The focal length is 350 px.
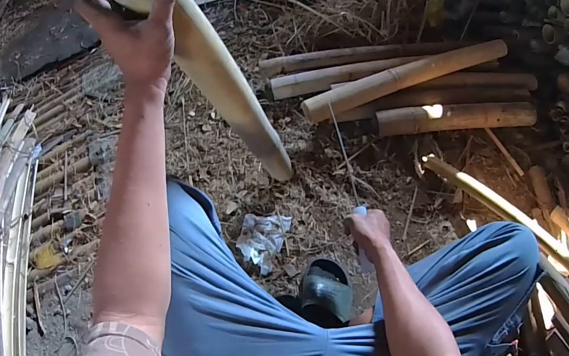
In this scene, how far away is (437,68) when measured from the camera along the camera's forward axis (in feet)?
3.502

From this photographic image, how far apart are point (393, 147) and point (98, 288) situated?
2.994ft

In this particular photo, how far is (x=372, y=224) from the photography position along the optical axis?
2.134 feet

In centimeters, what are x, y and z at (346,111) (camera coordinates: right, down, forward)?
(17.7, -18.8, 97.6)

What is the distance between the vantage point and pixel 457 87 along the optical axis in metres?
1.083

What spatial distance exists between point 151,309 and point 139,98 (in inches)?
8.99

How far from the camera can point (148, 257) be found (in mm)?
350

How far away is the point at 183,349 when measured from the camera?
458mm

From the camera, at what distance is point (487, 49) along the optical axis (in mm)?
1158

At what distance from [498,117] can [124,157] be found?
116.3 cm

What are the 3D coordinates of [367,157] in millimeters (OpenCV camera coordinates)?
(242, -64, 1022)

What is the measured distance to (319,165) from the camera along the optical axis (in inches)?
38.72

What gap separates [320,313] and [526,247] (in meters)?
0.451

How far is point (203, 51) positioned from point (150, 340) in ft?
1.188

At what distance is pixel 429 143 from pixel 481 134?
0.806ft

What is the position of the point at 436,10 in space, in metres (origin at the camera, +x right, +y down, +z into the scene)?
(0.668, -0.741, 1.301)

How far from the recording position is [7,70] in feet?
4.732

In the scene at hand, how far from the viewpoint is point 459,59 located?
1.116m
